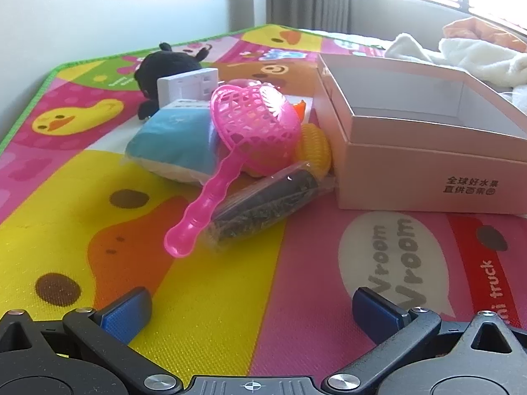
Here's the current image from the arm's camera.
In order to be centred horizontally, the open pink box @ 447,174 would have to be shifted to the left.
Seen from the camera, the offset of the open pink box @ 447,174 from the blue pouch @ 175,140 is 17.9 cm right, 2.2 cm down and 2.1 cm back.
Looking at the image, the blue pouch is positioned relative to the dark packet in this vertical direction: up.
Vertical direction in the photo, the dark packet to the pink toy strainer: up.
